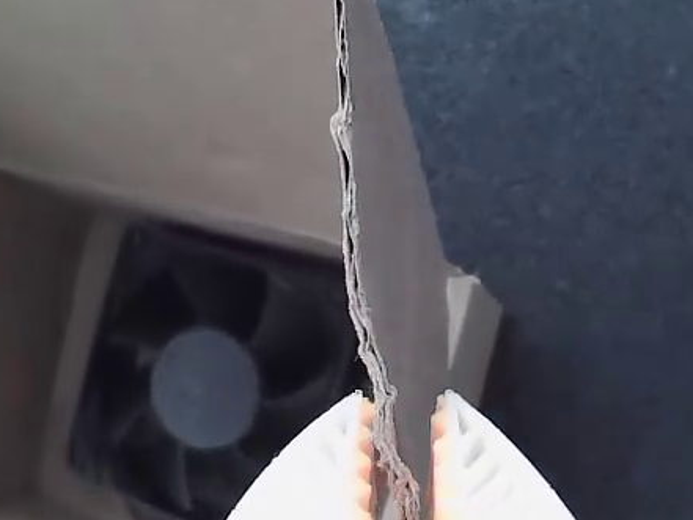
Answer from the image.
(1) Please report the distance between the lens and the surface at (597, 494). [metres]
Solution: about 0.273m
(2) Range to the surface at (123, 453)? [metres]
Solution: about 0.296m
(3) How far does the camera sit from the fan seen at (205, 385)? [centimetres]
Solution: about 28.4cm
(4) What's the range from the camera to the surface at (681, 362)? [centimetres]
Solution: about 27.2cm
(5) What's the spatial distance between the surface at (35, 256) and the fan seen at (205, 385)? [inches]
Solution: about 3.3in
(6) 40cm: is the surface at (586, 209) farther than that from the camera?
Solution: nope
